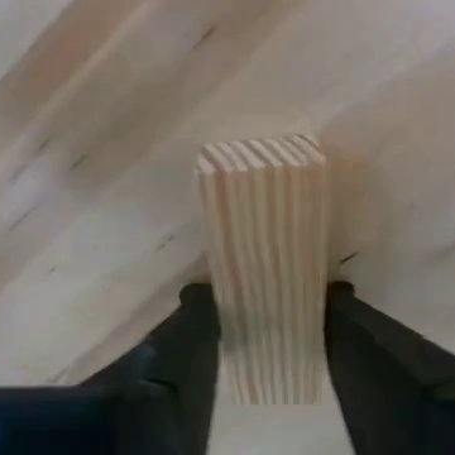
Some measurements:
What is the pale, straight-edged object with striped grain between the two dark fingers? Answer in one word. Block
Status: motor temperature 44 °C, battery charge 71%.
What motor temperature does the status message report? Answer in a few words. 44 °C
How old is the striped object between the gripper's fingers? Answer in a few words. Can't tell from the photo
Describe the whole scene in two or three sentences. A plain wooden block with striped grain sits between two dark gripper fingers. Behind it is a pale wooden surface with diagonal grain and a few small dark marks.
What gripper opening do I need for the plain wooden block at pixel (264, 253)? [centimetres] My estimate is 2.4 cm.
